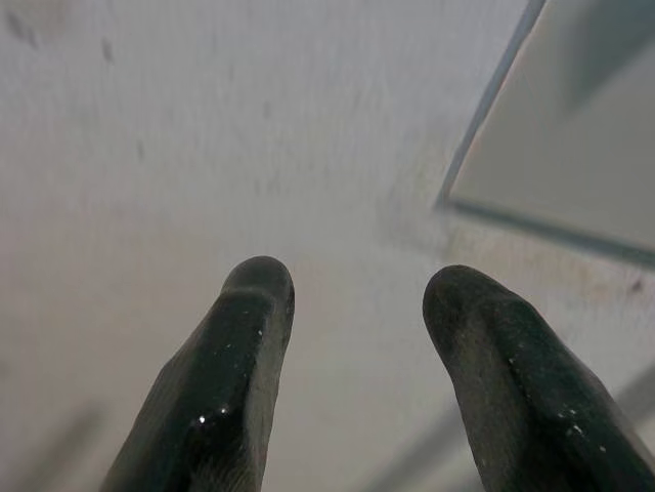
Say whether the spot at pixel <544, 183> is located less than 30 centimeters from the camera that shot this. (yes/no) -> yes
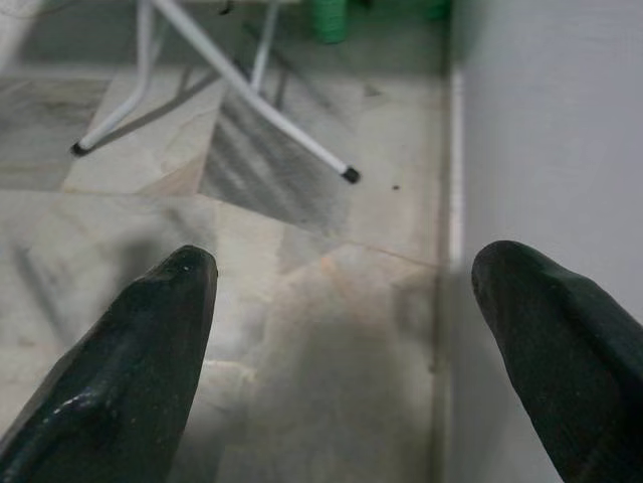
Say whether the spot at pixel <306, 141> is located less than 100 centimeters from the camera that shot this. (yes/no) -> yes
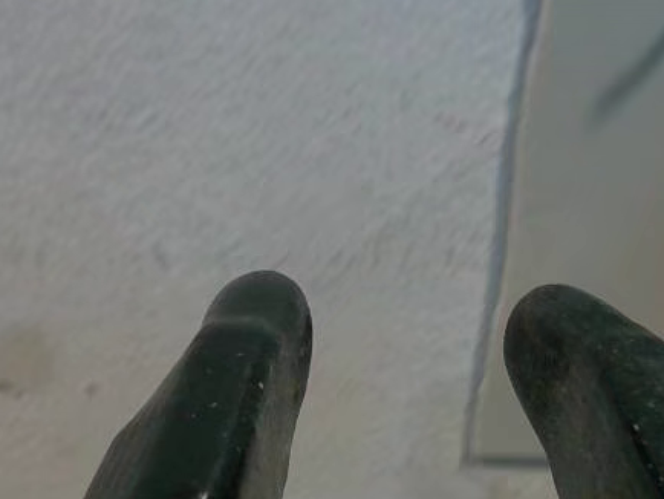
Say whether the spot at pixel <231, 250> is located less than 10 centimeters from the camera that shot this. (yes/no) -> no
